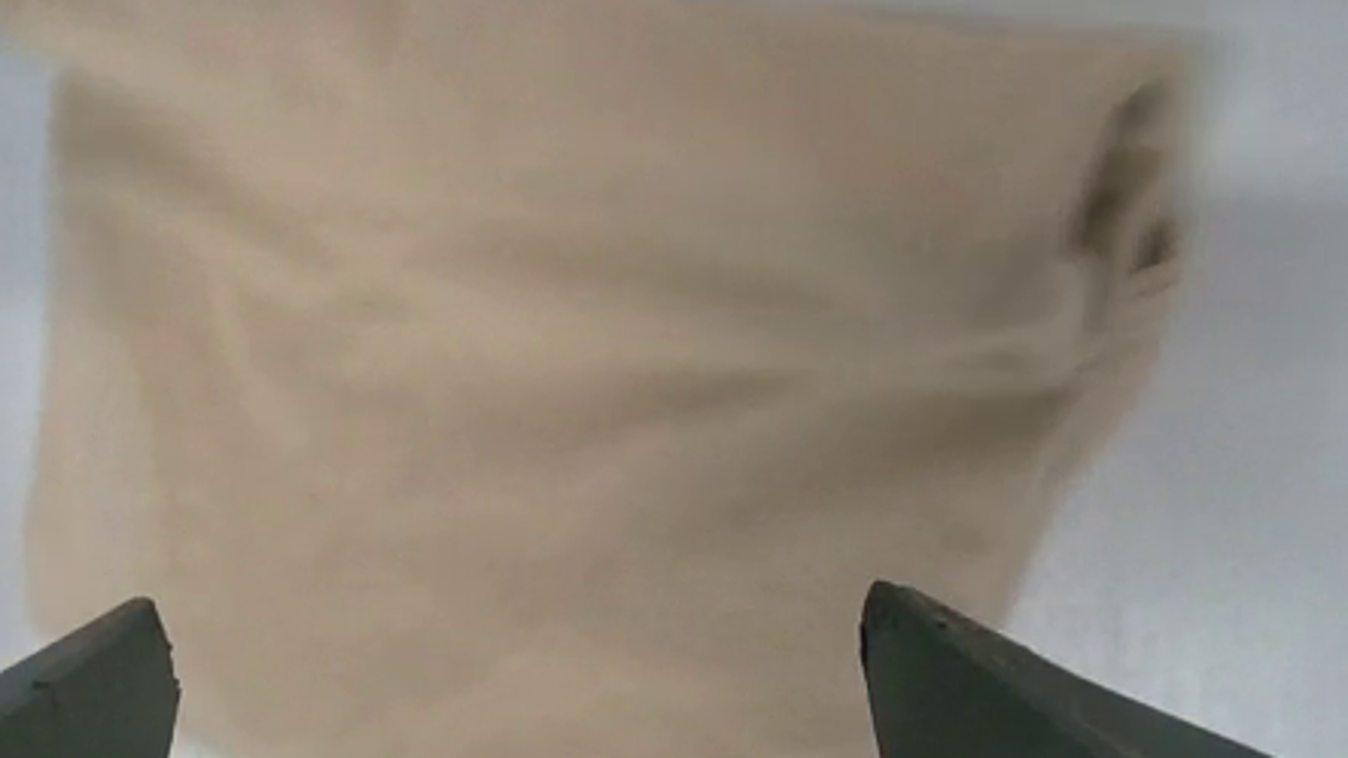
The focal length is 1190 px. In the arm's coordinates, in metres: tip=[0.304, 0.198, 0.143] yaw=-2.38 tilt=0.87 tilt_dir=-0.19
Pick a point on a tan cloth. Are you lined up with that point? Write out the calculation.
Tan cloth: at (543, 321)
Spot straight below the gripper: (859, 449)
Gap right in the image ≈ -0.080 m
Gap up in the image ≈ 0.024 m
Image right, in the arm's axes = (cos(yaw), sin(yaw)) = (cos(-2.38), sin(-2.38)) = (-0.724, -0.690)
Image up, in the arm's axes = (-sin(yaw), cos(yaw)) = (0.690, -0.724)
Move = gap right × image right + gap up × image up = -0.080 × (-0.724, -0.690) + 0.024 × (0.690, -0.724) = (0.074, 0.038) m
Target = tip + move = (0.304, 0.198) + (0.074, 0.038) = (0.378, 0.236) m
Distance to move = √(0.074² + 0.038²) = 0.083 m
Lined up (within 0.02 m)? 0.083 ≥ 0.02, so no
